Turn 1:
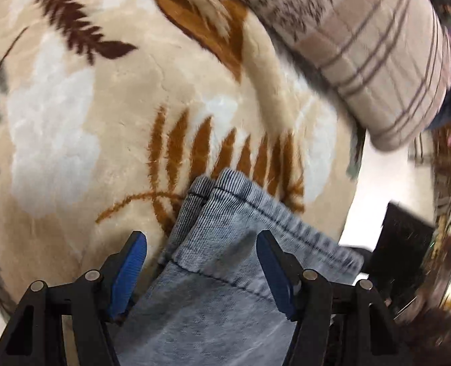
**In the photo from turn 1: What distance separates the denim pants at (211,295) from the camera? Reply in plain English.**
It's 13.3 cm away.

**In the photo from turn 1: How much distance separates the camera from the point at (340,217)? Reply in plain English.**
It's about 20.7 cm away.

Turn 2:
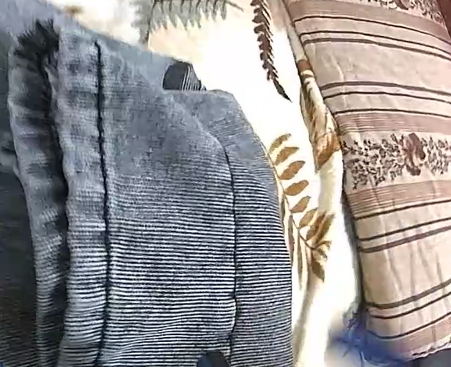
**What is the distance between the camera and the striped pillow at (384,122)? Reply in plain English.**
I'd estimate 55.2 cm.

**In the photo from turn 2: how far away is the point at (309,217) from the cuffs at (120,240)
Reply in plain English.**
32.5 cm

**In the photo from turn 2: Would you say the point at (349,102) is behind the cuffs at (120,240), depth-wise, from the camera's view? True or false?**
True

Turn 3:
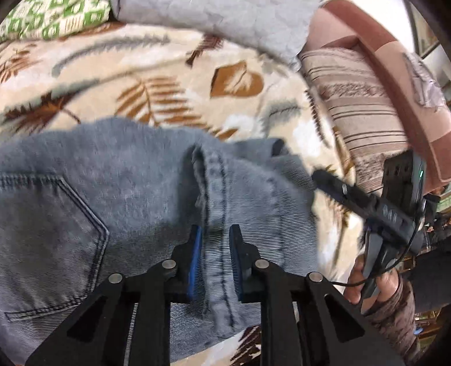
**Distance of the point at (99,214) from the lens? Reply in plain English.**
The point at (99,214) sits about 10.8 cm away.

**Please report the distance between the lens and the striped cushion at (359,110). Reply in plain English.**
The striped cushion at (359,110) sits about 40.6 cm away.

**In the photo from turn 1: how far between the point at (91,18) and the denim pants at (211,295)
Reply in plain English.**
Somewhere around 23.1 cm.

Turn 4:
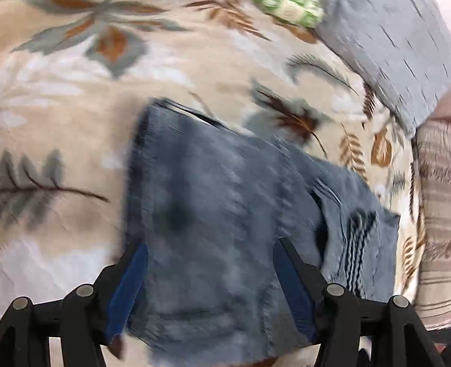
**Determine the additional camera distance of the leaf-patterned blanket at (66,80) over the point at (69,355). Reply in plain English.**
Just about 11.0 cm.

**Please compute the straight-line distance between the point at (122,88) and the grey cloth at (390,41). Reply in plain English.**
They're about 58.2 cm apart.

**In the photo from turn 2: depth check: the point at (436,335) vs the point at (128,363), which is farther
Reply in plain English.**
I think the point at (436,335).

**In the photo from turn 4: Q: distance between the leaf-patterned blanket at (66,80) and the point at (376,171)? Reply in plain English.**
Around 56.1 cm.

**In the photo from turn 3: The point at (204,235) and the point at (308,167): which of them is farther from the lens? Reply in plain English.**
The point at (308,167) is deeper.

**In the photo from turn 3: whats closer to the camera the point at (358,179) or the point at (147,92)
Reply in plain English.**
That would be the point at (147,92).

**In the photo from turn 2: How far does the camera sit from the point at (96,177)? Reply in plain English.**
I'd estimate 12.1 cm.

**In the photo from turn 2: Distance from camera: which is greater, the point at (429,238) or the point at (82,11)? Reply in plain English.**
The point at (429,238) is further away.

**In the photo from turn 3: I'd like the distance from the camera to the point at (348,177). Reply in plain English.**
About 38.0 cm from the camera.

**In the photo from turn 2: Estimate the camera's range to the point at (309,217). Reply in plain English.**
Around 42.5 cm.

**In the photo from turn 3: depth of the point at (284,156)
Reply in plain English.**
Close to 20.1 cm.

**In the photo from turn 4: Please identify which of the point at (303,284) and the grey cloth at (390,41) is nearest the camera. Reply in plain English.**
Going with the point at (303,284).

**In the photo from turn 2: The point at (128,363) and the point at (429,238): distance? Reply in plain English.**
Looks like 51.5 cm.

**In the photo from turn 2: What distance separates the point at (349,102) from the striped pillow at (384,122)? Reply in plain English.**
The distance is about 5.8 cm.

